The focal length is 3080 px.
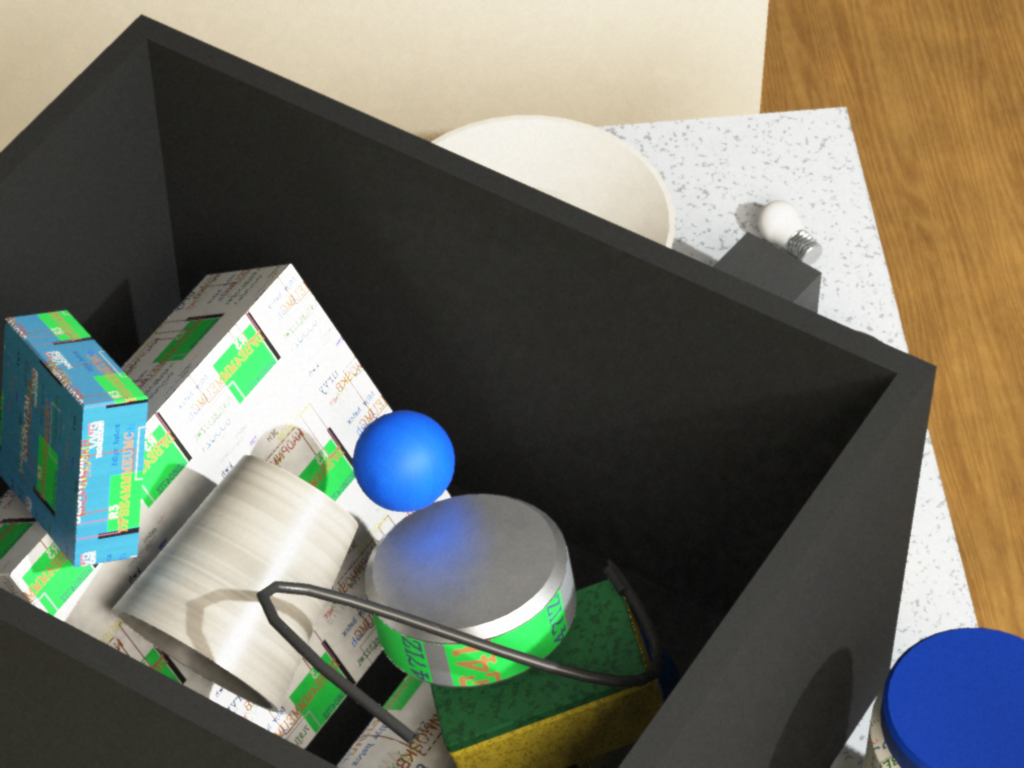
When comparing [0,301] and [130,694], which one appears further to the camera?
[0,301]

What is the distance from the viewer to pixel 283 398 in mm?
1351

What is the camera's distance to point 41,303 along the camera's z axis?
139.2 cm

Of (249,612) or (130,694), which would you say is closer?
(130,694)

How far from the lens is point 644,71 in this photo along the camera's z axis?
6.534ft

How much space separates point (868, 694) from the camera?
1394 millimetres

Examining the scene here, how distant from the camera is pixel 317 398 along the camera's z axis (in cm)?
136.4

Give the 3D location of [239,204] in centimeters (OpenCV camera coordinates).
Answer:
(-12.6, -8.3, 142.6)

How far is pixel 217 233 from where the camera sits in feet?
4.765

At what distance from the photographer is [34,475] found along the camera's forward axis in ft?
4.145

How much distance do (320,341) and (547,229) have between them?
0.124 m

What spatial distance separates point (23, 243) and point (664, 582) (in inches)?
13.30

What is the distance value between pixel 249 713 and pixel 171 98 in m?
0.284

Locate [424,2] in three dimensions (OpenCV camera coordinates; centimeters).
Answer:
(-5.5, -23.9, 192.5)

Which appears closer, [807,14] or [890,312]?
[890,312]

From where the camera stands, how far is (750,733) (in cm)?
122.9

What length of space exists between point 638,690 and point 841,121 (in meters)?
0.493
